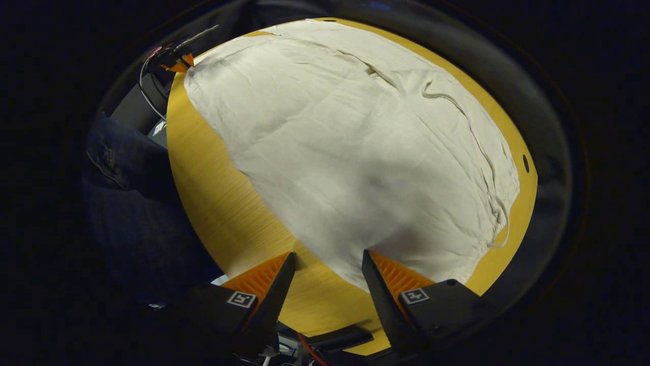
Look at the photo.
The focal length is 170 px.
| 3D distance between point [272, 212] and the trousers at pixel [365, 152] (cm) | 10.4 |
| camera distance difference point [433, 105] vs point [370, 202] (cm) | 2.1 |
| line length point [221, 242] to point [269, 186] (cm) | 8.8 |
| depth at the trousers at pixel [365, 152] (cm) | 14.2 |
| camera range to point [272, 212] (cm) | 13.9 |
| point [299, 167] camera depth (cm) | 14.1 |
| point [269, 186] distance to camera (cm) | 14.0 |
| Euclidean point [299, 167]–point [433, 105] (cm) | 19.7 |
